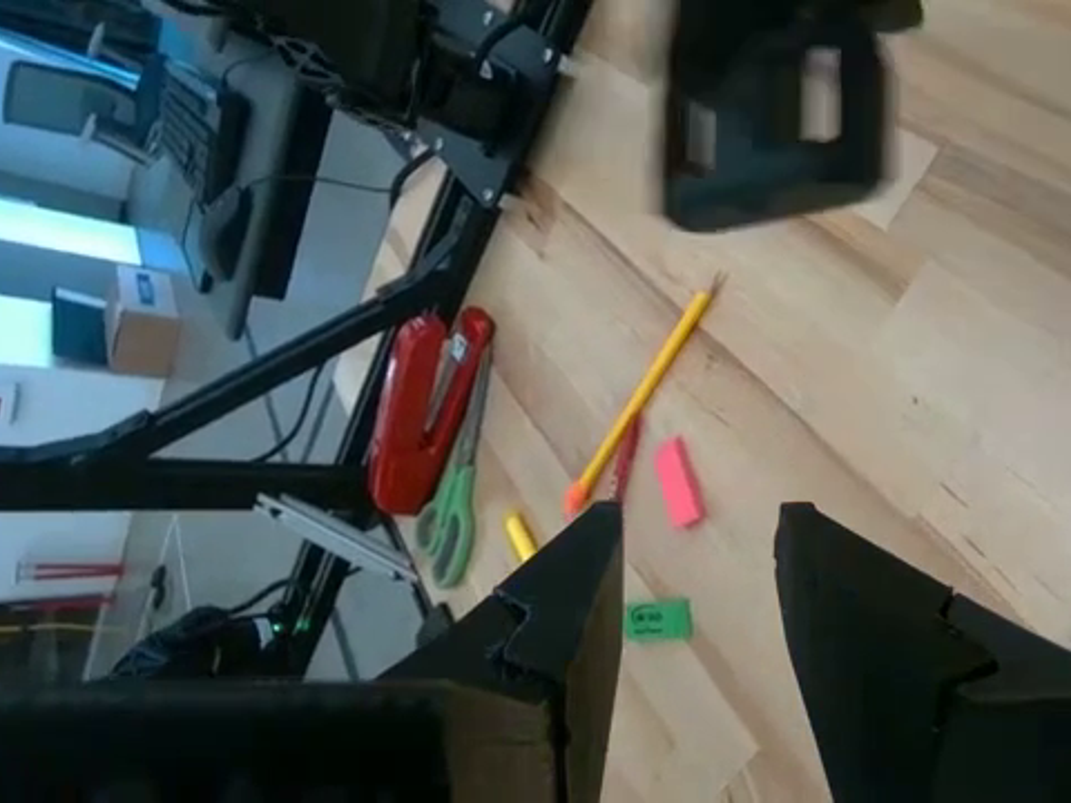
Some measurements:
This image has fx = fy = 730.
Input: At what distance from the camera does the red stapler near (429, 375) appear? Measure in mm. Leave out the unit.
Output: 555
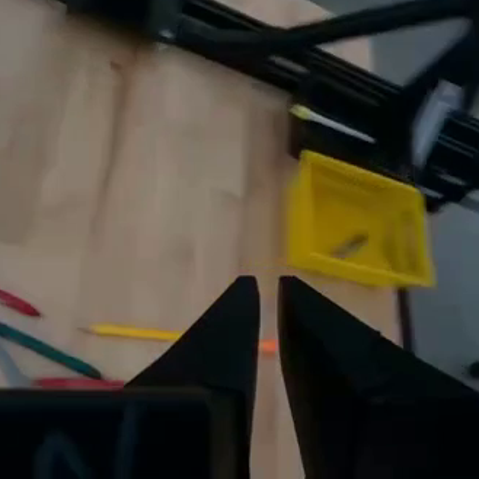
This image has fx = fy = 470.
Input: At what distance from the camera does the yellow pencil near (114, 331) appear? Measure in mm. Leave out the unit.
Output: 367
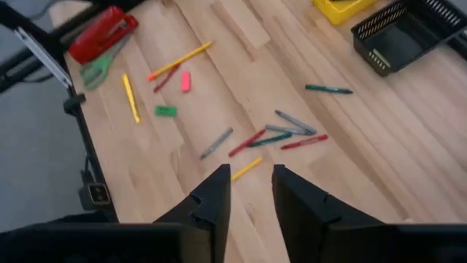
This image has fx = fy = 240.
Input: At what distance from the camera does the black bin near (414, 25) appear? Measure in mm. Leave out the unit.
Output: 457
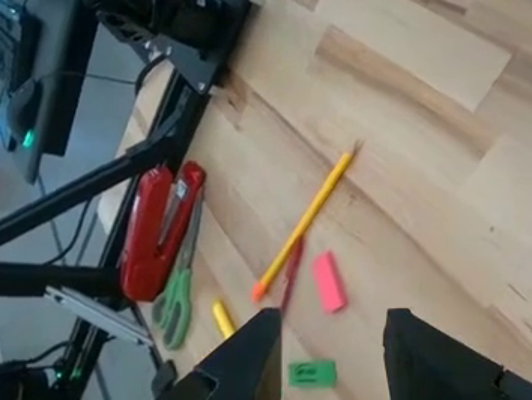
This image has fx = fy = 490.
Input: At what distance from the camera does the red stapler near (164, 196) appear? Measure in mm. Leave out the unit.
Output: 552
